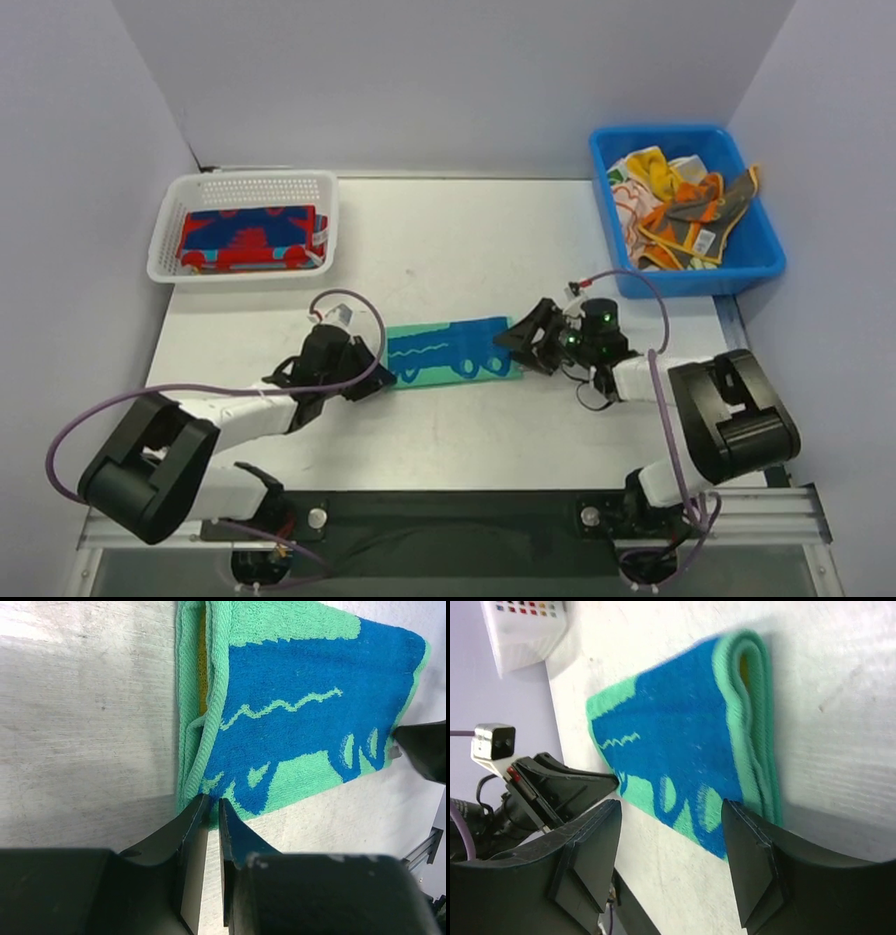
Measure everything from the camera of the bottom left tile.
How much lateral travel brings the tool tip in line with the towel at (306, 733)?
That's 6cm right.

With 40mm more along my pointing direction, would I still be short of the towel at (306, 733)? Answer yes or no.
Yes.

